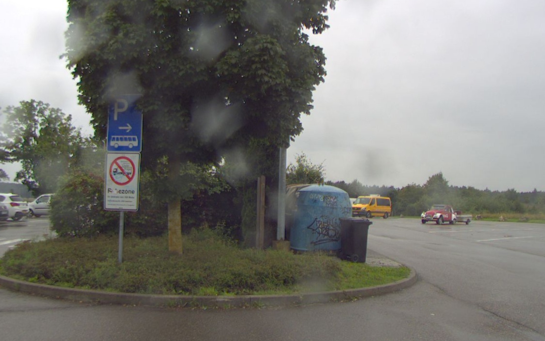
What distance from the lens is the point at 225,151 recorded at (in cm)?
800

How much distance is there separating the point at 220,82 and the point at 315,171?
9200 millimetres

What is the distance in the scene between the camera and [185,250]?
29.0 ft

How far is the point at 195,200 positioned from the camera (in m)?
13.2

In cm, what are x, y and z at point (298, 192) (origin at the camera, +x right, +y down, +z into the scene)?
(61, 52, 1163)

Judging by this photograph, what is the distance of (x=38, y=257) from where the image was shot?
296 inches

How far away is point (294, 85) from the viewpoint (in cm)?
726

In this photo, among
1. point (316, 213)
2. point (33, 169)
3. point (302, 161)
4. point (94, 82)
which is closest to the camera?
point (94, 82)

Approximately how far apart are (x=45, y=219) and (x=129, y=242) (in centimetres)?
247

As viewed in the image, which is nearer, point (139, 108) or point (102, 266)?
point (102, 266)

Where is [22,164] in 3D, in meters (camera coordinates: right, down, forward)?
(-36.45, -0.90, 66.37)

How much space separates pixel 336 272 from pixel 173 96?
4011 mm

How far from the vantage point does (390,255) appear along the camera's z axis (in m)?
12.0

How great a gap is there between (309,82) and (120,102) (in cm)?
301

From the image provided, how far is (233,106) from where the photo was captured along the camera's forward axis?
758cm

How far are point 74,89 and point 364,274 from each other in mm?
5750

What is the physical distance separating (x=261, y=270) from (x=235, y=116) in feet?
7.81

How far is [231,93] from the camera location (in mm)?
7126

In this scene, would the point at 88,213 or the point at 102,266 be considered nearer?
the point at 102,266

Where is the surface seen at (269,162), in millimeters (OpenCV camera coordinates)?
(-92, -180, 11894)

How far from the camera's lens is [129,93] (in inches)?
295

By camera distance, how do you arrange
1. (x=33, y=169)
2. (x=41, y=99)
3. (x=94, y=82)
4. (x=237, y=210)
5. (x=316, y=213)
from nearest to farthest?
(x=94, y=82) < (x=316, y=213) < (x=237, y=210) < (x=33, y=169) < (x=41, y=99)

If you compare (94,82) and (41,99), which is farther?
(41,99)
